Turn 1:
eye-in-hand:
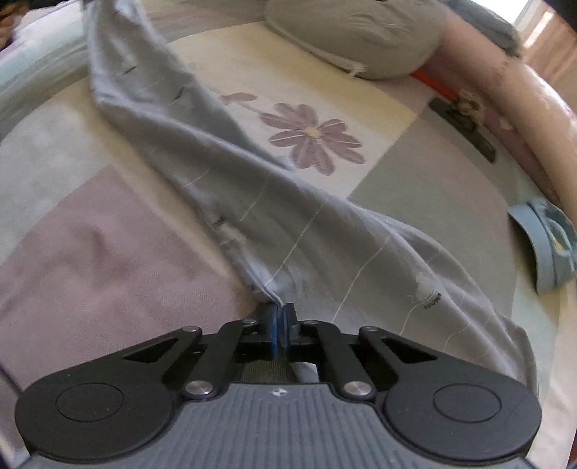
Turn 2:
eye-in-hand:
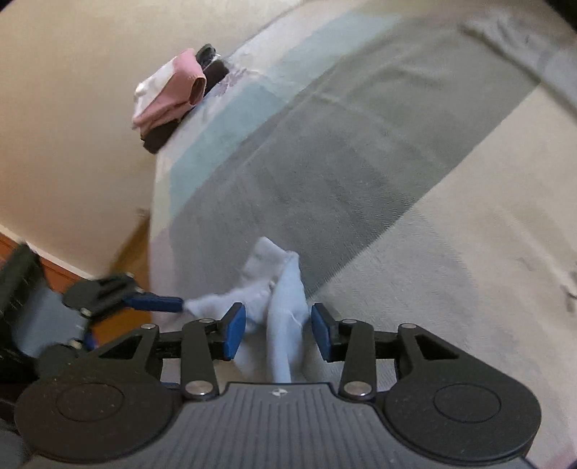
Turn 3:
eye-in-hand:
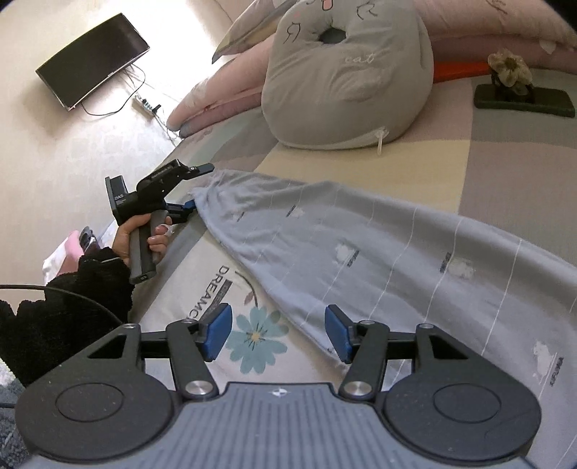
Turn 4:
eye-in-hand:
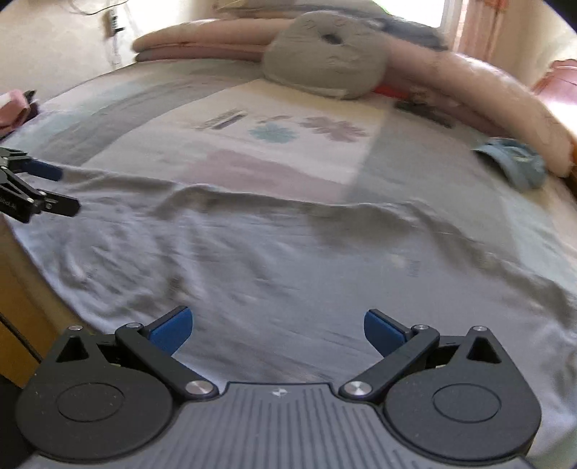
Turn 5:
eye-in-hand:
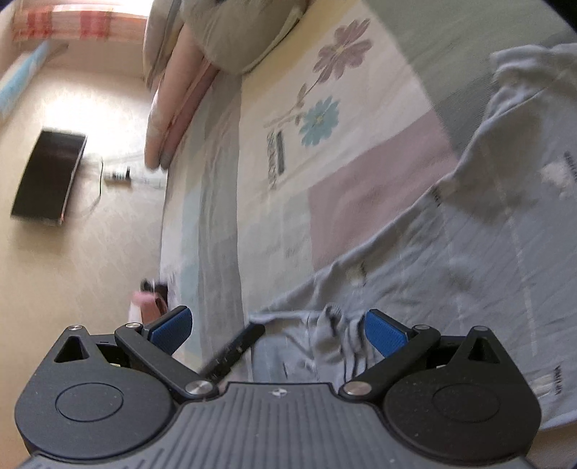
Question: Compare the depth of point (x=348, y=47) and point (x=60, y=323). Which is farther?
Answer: point (x=60, y=323)

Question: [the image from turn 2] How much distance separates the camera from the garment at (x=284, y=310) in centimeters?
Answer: 14.0cm

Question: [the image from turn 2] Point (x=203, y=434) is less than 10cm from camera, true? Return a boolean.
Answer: true

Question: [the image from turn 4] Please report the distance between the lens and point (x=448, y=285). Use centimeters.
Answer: 18.8cm

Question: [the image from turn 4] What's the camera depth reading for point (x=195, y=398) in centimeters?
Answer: 5.4cm

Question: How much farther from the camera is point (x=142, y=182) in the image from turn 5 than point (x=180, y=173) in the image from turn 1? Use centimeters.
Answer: 157.3cm

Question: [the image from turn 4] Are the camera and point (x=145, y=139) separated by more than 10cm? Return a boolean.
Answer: true

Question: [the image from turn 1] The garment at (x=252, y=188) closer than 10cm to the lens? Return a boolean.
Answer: false

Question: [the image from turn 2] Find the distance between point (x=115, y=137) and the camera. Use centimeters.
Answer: 119.9cm

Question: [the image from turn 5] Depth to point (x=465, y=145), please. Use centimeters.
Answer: 14.7cm

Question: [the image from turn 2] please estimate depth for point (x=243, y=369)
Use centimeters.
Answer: 16.8cm

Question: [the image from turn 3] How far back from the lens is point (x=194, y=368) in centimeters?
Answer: 6.5cm

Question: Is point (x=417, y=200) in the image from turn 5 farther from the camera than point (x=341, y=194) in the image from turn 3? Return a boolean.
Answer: false

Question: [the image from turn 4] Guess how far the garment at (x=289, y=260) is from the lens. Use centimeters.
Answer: 19.4cm

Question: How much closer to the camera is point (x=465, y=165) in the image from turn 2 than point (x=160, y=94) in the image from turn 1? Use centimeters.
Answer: 6.2cm

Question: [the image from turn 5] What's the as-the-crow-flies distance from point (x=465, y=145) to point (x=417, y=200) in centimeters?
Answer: 5.8cm

